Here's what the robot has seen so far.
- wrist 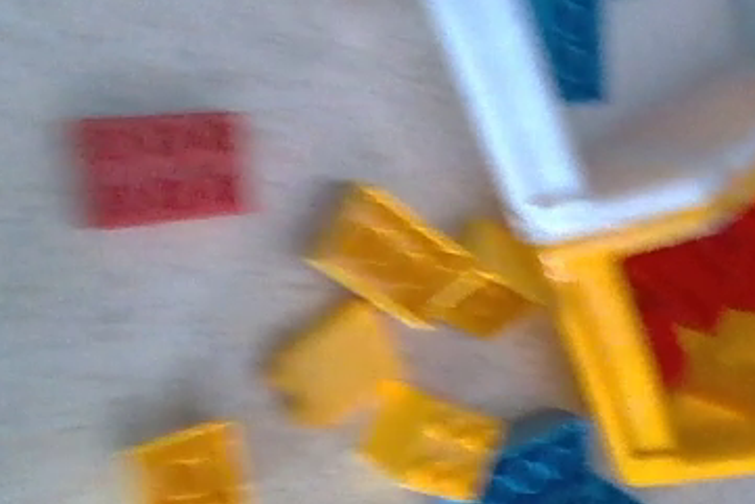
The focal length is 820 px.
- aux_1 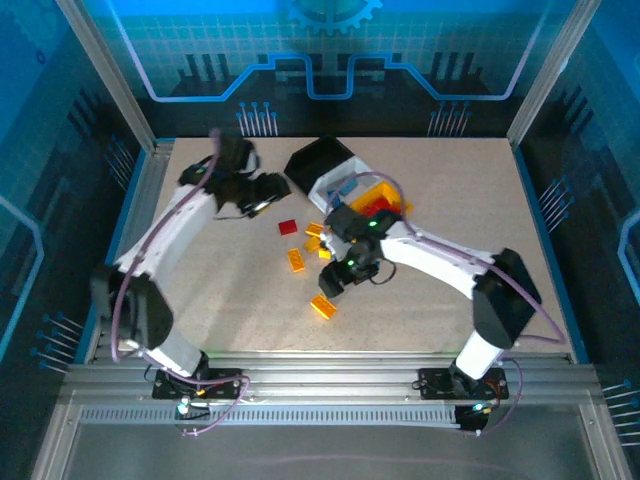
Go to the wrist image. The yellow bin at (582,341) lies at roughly 32.1 centimetres from the camera.
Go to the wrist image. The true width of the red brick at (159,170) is 3.2 centimetres.
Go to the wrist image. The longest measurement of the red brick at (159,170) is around 5.4 centimetres.
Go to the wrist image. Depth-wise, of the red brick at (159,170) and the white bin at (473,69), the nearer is the red brick.
